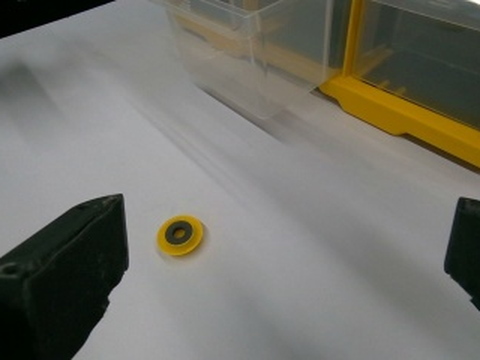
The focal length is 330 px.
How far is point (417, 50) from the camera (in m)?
0.22
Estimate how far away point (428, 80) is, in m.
0.23
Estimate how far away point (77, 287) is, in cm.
6.6
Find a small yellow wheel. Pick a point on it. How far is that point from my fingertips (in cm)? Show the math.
Where the fingertips would meet: pixel (278, 198), depth ≈ 11.2 cm
Small yellow wheel: pixel (179, 236), depth ≈ 21.0 cm
Ahead = object depth − fingertip depth = 21.0 − 11.2 = 9.8 cm
Right of the fingertips ≈ -5.6 cm
Down from the fingertips ≈ 3.0 cm
Total distance = √(ahead² + right² + down²) = √(9.8² + (-5.6)² + 3.0²) = 11.7 cm
